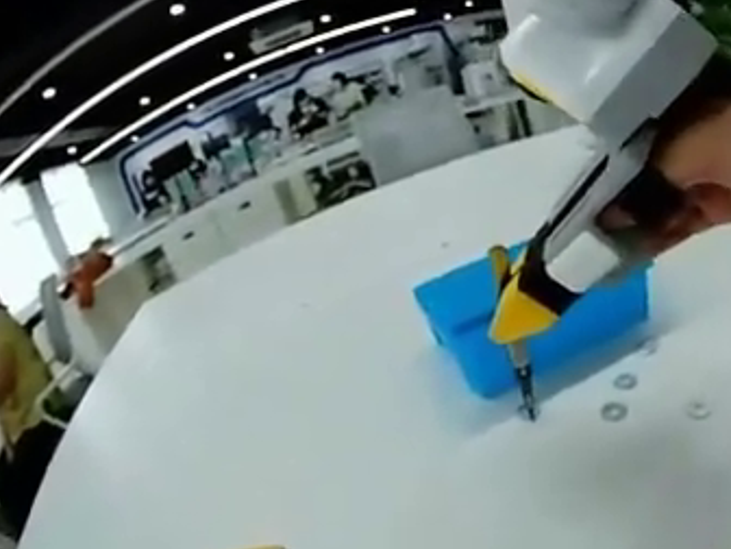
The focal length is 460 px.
Between pixel (192,312) and pixel (616,306), the lens is nearest to pixel (616,306).
The depth of pixel (453,454) is 276 mm.
The nearer to the camera, of pixel (175,438) and pixel (436,436), is pixel (436,436).
From the lens, pixel (362,443) is about 323 mm away.
The distance between the camera and pixel (568,430) comes out to 250 mm.
Measured in 3D, the distance from pixel (192,312) to pixel (362,443) is 599 mm.
